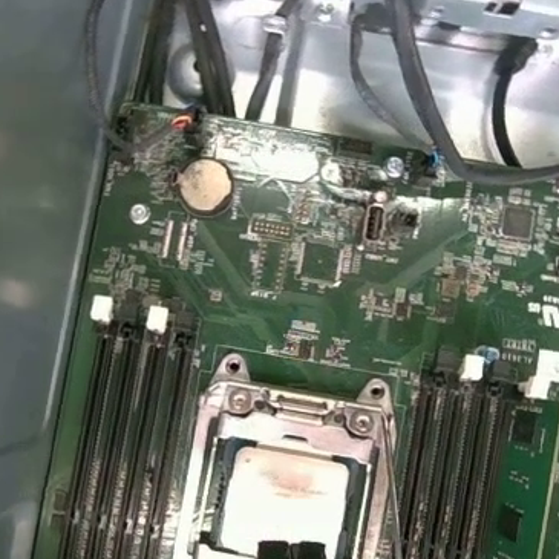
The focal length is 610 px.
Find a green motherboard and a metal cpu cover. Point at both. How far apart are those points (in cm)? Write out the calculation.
Green motherboard: pixel (343, 267), depth ≈ 23.6 cm
Metal cpu cover: pixel (288, 466), depth ≈ 22.4 cm
Gap in the image plane ≈ 7.8 cm
Depth gap = 23.6 − 22.4 = 1.2 cm
Distance = √(gap in the image plane² + depth gap²) = √(7.8² + 1.2²) = 7.9 cm
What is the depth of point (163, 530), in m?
0.229
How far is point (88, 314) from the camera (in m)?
0.234
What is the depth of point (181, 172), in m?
0.232
